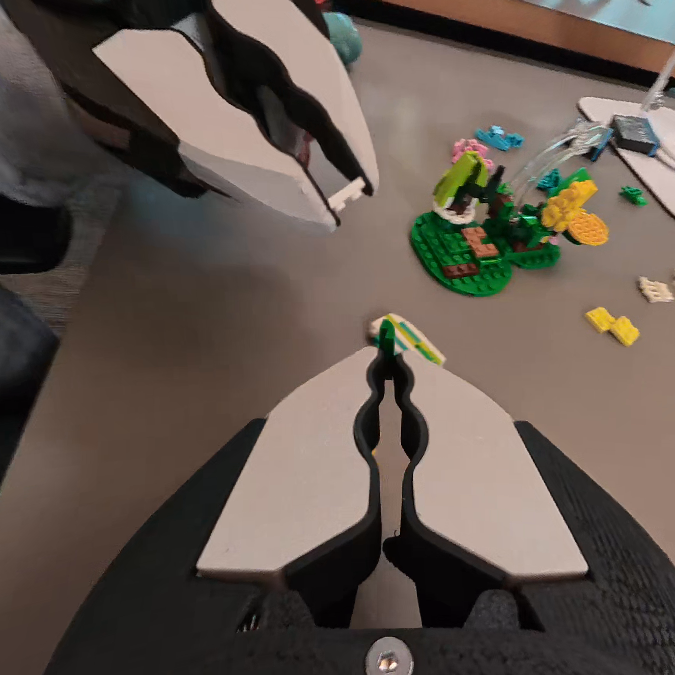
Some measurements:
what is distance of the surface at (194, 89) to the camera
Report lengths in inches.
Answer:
6.2 inches
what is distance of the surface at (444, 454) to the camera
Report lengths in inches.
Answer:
3.2 inches
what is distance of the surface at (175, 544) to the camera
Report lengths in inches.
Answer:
2.7 inches
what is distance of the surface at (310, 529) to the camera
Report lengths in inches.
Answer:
2.7 inches
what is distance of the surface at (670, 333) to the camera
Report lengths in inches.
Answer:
10.0 inches
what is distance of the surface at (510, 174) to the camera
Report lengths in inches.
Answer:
13.8 inches
